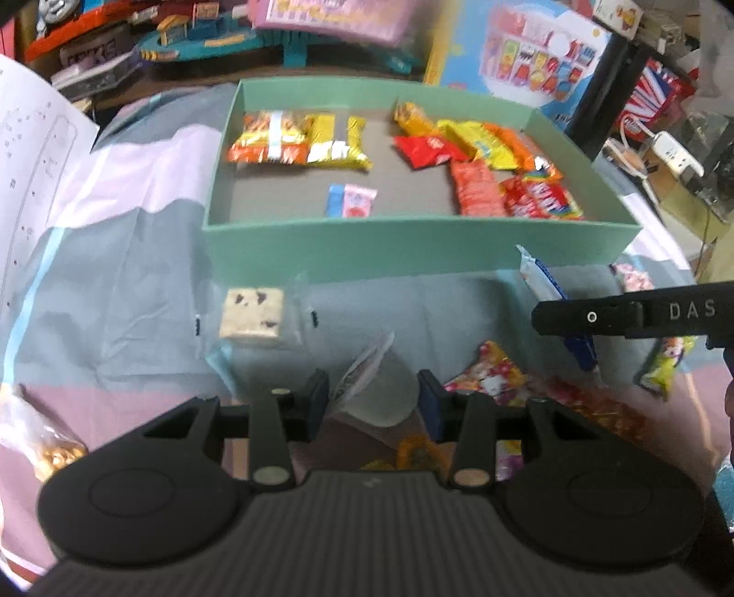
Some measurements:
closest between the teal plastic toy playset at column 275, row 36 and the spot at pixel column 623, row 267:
spot at pixel column 623, row 267
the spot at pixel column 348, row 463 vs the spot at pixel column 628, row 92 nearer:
spot at pixel column 348, row 463
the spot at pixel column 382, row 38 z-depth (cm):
38.4
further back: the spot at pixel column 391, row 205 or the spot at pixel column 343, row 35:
spot at pixel column 343, row 35
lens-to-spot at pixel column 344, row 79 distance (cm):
31.6
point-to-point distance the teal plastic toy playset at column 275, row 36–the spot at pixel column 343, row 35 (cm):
10.2
